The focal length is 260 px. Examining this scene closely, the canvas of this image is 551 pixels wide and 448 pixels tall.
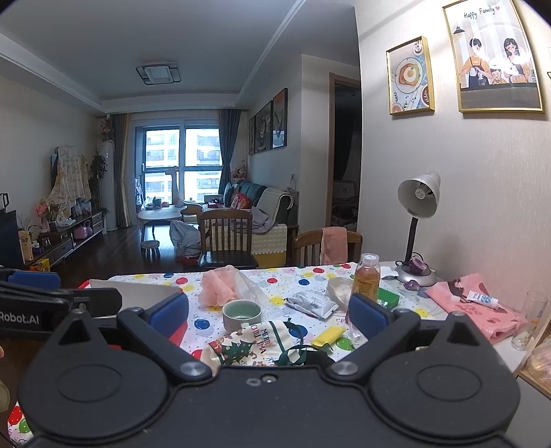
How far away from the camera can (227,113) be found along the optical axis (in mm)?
4535

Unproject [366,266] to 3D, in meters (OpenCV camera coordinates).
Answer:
(0.214, 0.066, 0.549)

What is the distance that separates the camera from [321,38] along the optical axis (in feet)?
5.681

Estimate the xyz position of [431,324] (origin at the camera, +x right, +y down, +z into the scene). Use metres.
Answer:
(0.061, 0.033, 0.080)

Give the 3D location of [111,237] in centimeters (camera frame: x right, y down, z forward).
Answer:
(-270.0, 1.9, 376.7)

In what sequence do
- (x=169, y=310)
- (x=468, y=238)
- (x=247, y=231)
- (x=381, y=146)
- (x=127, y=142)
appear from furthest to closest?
(x=127, y=142) → (x=247, y=231) → (x=381, y=146) → (x=468, y=238) → (x=169, y=310)

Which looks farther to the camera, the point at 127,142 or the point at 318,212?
the point at 127,142

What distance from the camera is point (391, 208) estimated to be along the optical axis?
3.914 feet

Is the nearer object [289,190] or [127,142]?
[289,190]

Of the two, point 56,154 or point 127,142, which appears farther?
point 127,142

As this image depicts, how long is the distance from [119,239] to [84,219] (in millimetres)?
745

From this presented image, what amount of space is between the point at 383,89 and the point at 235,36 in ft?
6.012

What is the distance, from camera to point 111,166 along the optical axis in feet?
13.094

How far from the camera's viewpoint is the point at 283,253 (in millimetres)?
2342

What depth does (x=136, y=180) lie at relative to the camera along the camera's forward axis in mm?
4593

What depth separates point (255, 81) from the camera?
2960 mm

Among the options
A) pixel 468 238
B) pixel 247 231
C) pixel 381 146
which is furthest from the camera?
pixel 247 231

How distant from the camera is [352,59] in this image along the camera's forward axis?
2052 millimetres

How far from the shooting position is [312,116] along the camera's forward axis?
7.320ft

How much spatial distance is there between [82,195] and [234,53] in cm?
304.4

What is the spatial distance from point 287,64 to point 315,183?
4.560 feet

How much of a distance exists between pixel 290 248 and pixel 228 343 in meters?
2.010

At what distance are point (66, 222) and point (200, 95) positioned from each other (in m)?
2.982
